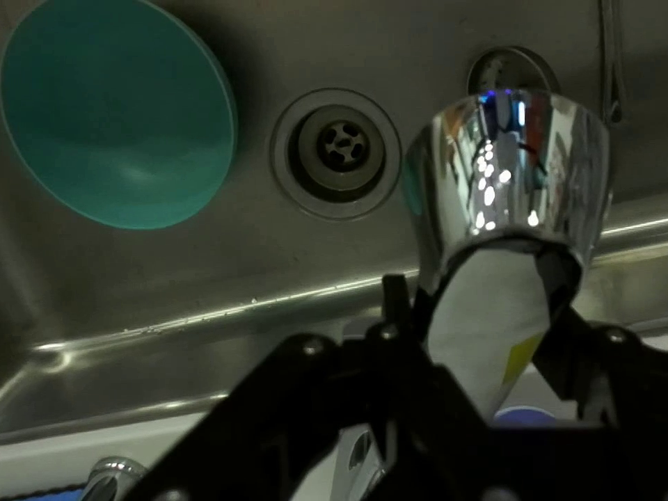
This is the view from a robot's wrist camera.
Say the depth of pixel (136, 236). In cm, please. 50.5 cm
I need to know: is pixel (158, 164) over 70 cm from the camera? no
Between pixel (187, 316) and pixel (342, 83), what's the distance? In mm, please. 272 mm
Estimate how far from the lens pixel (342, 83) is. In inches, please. 16.6 in
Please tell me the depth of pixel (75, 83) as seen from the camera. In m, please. 0.419 m
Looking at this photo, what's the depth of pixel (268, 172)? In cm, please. 46.0 cm
